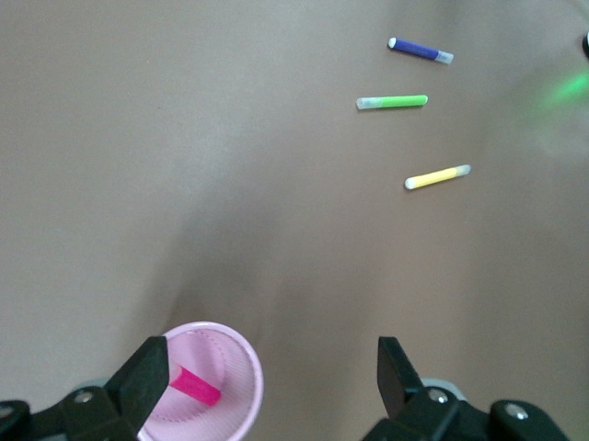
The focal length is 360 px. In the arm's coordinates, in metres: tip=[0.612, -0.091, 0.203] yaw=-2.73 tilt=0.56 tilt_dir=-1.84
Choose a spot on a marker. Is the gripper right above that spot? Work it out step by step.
Marker: pixel (195, 387)
Where the gripper would land: (210, 355)
Gap right in the image ≈ -0.019 m
Gap up in the image ≈ -0.022 m
Image right, in the arm's axes = (cos(yaw), sin(yaw)) = (cos(-2.73), sin(-2.73)) = (-0.916, -0.400)
Image up, in the arm's axes = (-sin(yaw), cos(yaw)) = (0.400, -0.916)
Move = gap right · image right + gap up · image up = -0.019 · (-0.916, -0.400) + (-0.022) · (0.400, -0.916) = (0.009, 0.028) m
New position = tip + move = (0.612, -0.091) + (0.009, 0.028) = (0.621, -0.063) m
Distance to move = √(0.009² + 0.028²) = 0.029 m
Lined up (within 0.02 m)? 0.029 ≥ 0.02, so no
